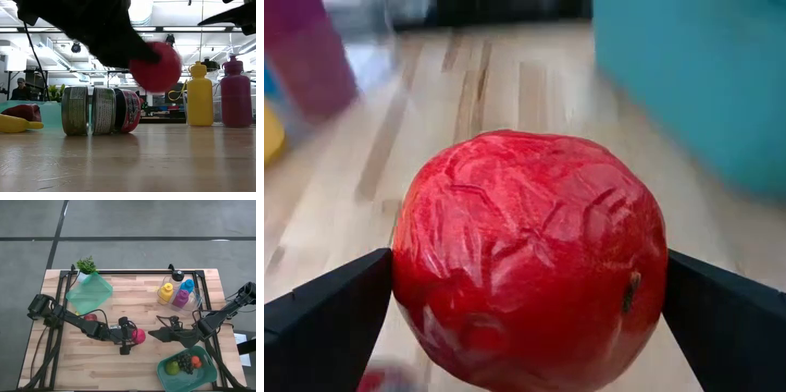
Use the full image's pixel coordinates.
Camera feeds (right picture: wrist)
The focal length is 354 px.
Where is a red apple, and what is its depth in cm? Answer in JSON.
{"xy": [528, 261], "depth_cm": 7.6}
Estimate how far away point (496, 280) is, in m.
0.076
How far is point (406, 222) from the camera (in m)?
0.095
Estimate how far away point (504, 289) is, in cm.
7.5
